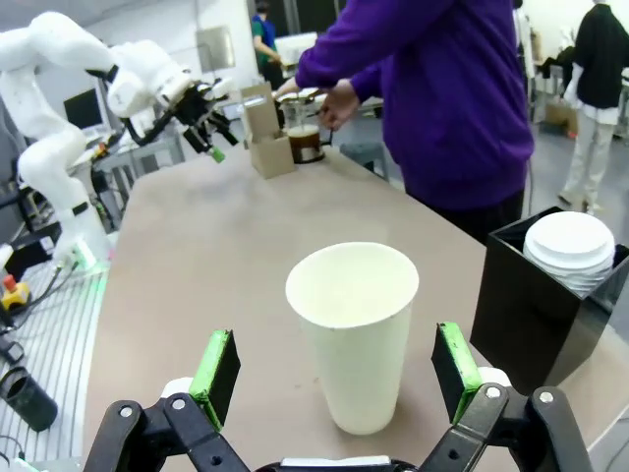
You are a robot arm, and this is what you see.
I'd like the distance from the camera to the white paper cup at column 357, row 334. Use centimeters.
20.5 centimeters
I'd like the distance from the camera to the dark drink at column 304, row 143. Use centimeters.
91.2 centimeters
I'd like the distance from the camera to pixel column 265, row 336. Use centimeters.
42.6 centimeters
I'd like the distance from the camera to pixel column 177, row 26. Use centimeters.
523.1 centimeters
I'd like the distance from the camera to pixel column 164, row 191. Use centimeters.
93.1 centimeters
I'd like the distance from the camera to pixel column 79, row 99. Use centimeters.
260.0 centimeters
